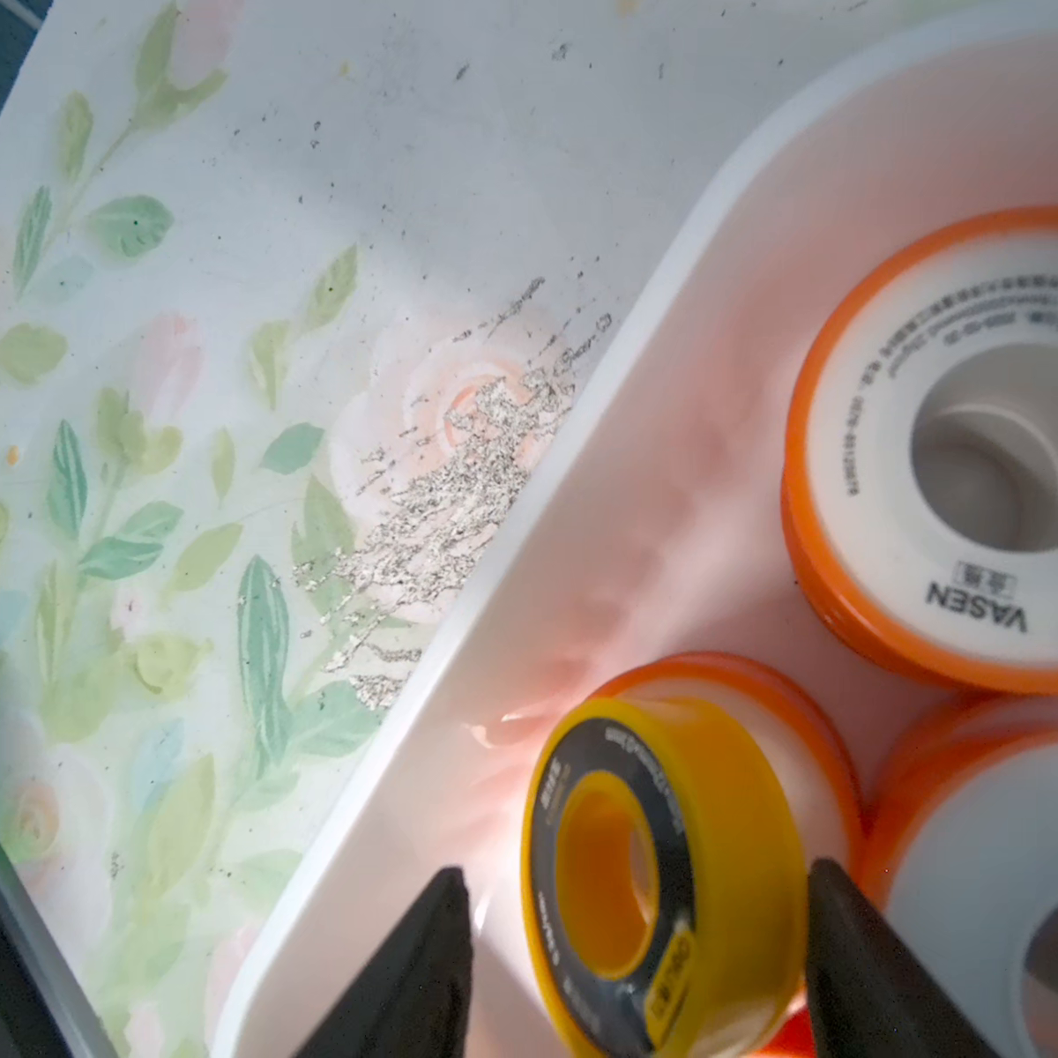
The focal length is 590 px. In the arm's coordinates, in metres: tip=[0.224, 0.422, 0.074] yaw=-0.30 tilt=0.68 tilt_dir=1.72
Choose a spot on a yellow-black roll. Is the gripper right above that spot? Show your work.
Yellow-black roll: pixel (664, 860)
Spot straight below the gripper: (623, 887)
Offset right in the image ≈ 0.010 m
Offset up in the image ≈ 0.008 m
Image right, in the arm's axes = (cos(yaw), sin(yaw)) = (cos(-0.30), sin(-0.30)) = (0.955, -0.296)
Image up, in the arm's axes = (-sin(yaw), cos(yaw)) = (0.296, 0.955)
Move = offset right · image right + offset up · image up = 0.010 · (0.955, -0.296) + 0.008 · (0.296, 0.955) = (0.012, 0.005) m
New position = tip + move = (0.224, 0.422) + (0.012, 0.005) = (0.236, 0.427) m
Length of the move = √(0.012² + 0.005²) = 0.013 m
Lined up (within 0.02 m)? 0.013 < 0.02, so yes
